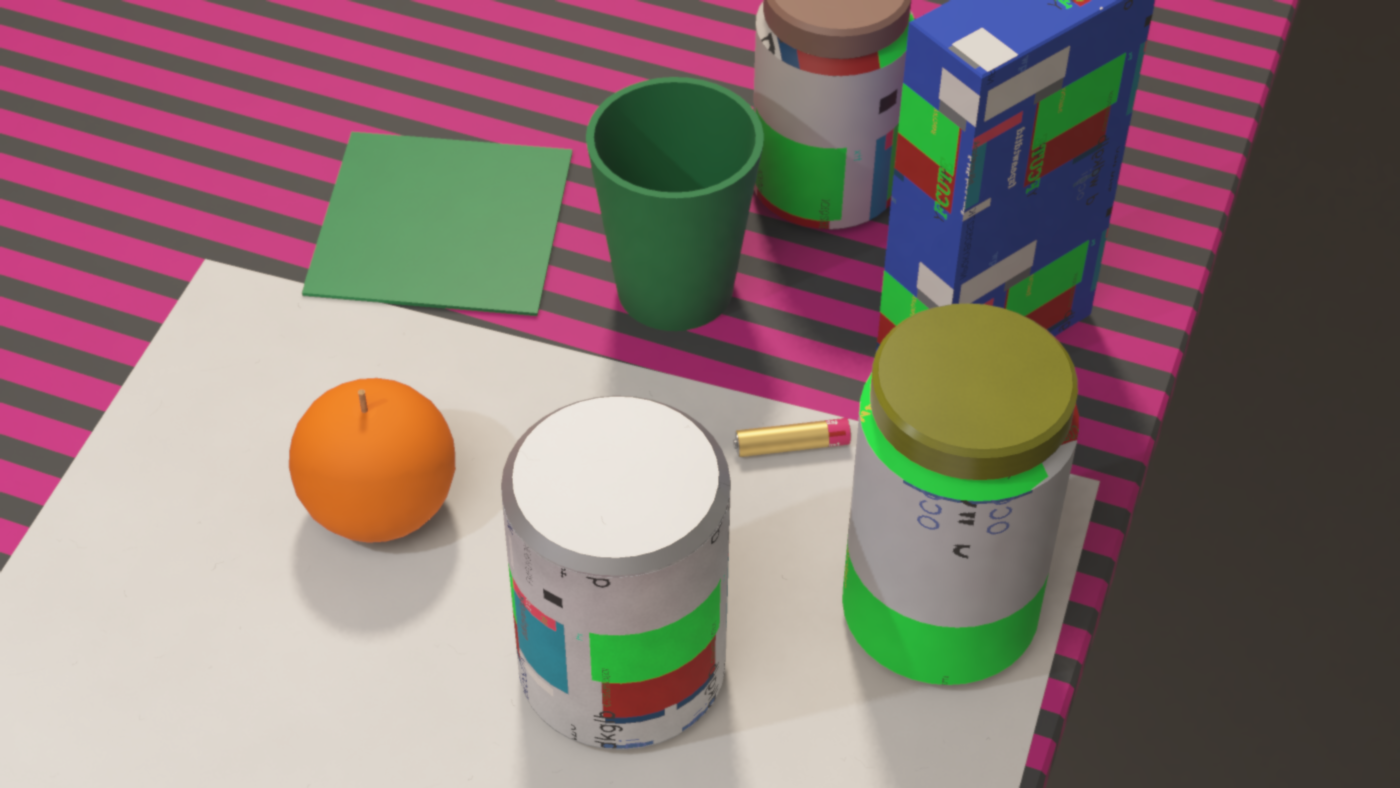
distance the can at [618, 569] and the cup at [669, 231]
Measure in meters. Tell me briefly.
Answer:
Close to 0.196 metres.
distance the tile at [440, 224] and the jar at [958, 491]
Measure in meters. Tell me briefly.
Answer:
Close to 0.319 metres.
distance the spot at [828, 210] and the spot at [973, 207]
Measure in meters. Tell me briefly.
Answer:
Close to 0.138 metres.
distance the spot at [1218, 471] and the spot at [526, 304]
Measure in meters. Tell me briefly.
Answer:
Close to 1.284 metres.
